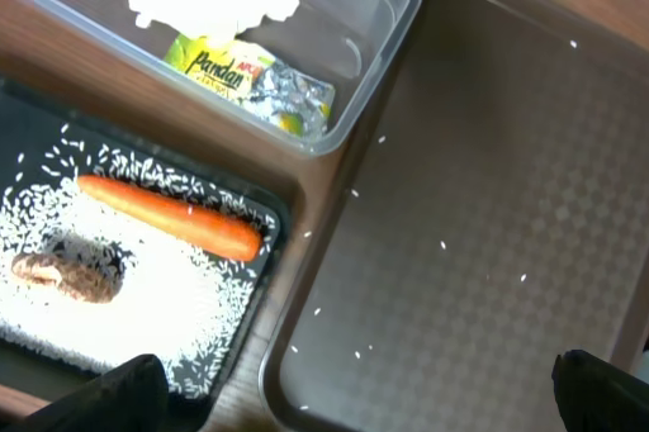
how far in front of the tool tip is the carrot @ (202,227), along the approach
Round it. Tell me briefly.
20 centimeters.
Left/right offset of the carrot with respect to the end effector? Round it. Tell me briefly.
Roughly 12 centimeters left.
